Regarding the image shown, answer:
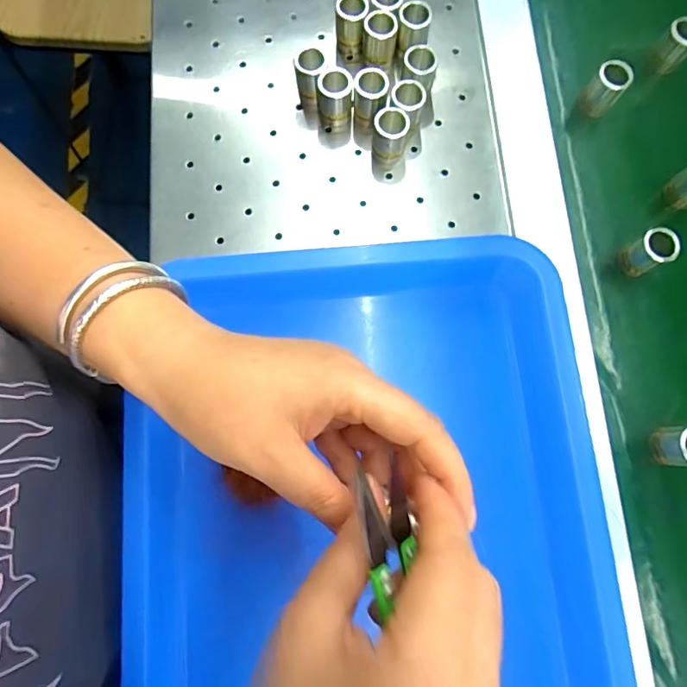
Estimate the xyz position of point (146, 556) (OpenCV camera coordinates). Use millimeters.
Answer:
(-115, 124, 280)

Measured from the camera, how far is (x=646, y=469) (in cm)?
30.8

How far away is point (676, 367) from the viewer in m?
0.32

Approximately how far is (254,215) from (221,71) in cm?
12.1

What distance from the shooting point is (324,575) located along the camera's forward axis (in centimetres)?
16.4

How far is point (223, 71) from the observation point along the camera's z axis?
14.10 inches

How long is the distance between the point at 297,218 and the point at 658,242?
0.23m

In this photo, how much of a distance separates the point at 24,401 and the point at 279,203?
201mm

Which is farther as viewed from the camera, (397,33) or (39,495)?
(397,33)

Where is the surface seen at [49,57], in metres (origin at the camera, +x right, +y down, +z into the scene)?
(-0.651, -0.634, 1.068)

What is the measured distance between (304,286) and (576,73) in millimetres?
269

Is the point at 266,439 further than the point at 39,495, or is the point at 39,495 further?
the point at 39,495

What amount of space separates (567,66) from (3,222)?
38.8 centimetres

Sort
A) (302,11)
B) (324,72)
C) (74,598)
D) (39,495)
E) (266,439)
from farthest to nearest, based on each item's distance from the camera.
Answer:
(302,11) → (324,72) → (74,598) → (39,495) → (266,439)

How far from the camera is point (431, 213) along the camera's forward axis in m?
0.33

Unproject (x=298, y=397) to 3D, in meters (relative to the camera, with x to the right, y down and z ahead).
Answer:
(-0.017, 0.020, 0.182)

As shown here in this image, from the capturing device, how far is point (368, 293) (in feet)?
1.03

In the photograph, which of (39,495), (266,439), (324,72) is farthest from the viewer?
(324,72)

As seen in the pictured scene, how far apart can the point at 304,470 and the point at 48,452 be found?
0.375 ft

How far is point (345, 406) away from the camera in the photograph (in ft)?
0.60

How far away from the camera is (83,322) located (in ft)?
0.65

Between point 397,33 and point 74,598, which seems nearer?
point 74,598

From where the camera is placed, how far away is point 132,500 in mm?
281
